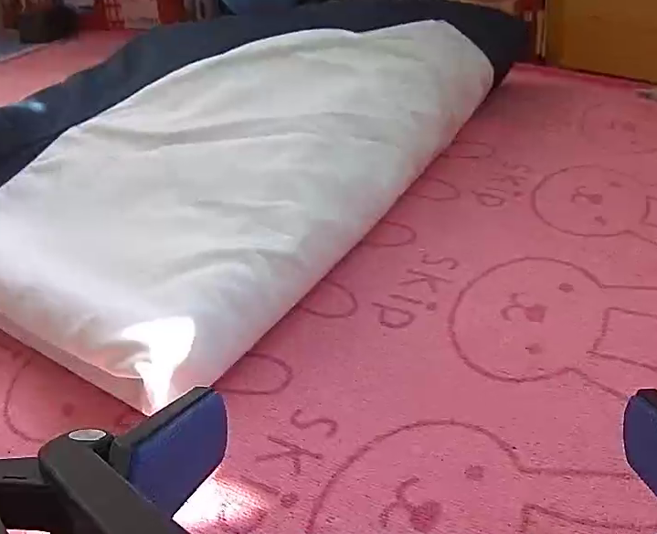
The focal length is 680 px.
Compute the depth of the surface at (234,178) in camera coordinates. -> 286mm
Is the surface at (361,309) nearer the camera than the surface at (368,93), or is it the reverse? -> The surface at (361,309)
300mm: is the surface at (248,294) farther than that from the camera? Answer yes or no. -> No
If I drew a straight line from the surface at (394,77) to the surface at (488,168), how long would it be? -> 72mm
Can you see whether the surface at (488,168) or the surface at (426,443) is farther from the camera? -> The surface at (488,168)
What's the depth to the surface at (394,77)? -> 342mm
